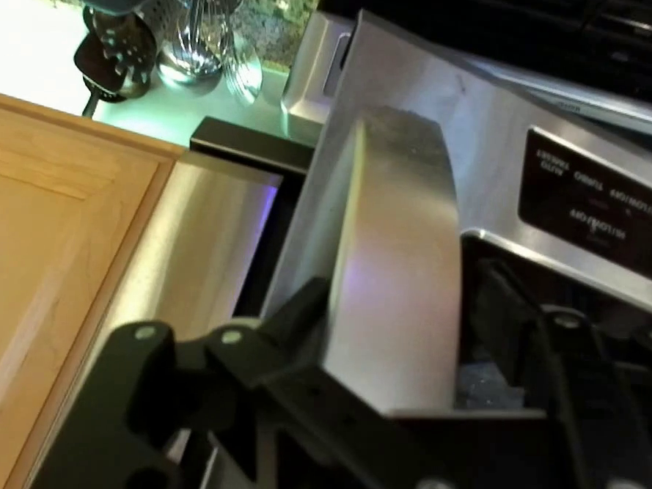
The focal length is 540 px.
**Question:** Say the depth of the surface at (603,406). Measure in mm.
**Answer:** 91 mm

**Question:** Depth estimate for the surface at (37,67), please. Measure in mm.
**Answer:** 885 mm

**Question:** Calculate the distance from the surface at (603,406) to the surface at (86,465). Measure in mm.
**Answer:** 83 mm

**Question:** Is it the case that the surface at (635,64) is closer to the camera than the surface at (477,467)? True or false?
**Answer:** false

**Question:** Which one is more distant from the lens: the surface at (86,465) or the surface at (68,393)?
**Answer:** the surface at (68,393)

**Question:** Give me the depth of the surface at (488,466). Measure in mm.
**Answer:** 85 mm

**Question:** Between the surface at (477,467) and the surface at (68,393), what's the distance, in mm?
**Answer:** 363 mm

